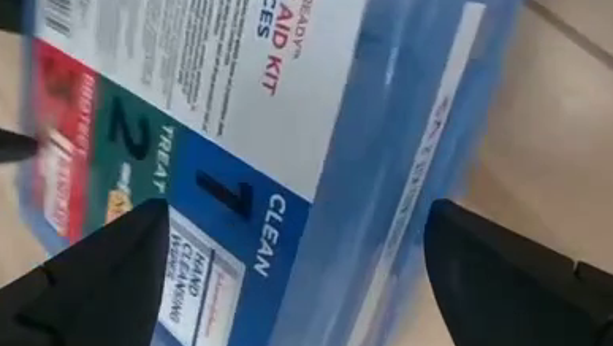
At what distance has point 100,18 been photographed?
0.134 meters

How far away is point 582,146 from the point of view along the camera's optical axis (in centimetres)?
13.4

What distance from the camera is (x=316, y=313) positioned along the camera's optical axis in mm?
121

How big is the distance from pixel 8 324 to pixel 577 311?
2.67 inches

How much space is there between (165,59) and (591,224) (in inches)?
4.49

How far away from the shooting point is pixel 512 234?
92mm

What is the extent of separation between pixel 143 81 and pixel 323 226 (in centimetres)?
6.0

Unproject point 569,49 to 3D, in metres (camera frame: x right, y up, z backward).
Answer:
(0.064, 0.030, -0.130)

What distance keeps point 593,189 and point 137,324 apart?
0.369ft

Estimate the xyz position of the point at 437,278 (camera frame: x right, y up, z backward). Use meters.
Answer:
(0.025, -0.020, -0.103)

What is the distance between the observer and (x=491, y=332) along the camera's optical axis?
8.6cm

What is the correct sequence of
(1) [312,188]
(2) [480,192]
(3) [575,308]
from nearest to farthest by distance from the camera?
(3) [575,308] < (1) [312,188] < (2) [480,192]

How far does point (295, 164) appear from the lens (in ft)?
0.361

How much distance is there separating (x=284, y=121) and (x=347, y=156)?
1.5 cm

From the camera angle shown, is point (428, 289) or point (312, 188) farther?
point (428, 289)

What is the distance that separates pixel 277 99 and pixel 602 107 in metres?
0.079

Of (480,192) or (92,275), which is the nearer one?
(92,275)

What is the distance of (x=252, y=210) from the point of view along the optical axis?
11.8 centimetres

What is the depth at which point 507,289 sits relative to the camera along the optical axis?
82mm

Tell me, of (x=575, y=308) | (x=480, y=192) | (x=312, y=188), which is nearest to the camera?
(x=575, y=308)

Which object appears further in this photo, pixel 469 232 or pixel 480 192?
pixel 480 192

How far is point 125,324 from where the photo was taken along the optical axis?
8.0cm

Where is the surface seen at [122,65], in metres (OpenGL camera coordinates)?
(-0.049, 0.028, -0.132)
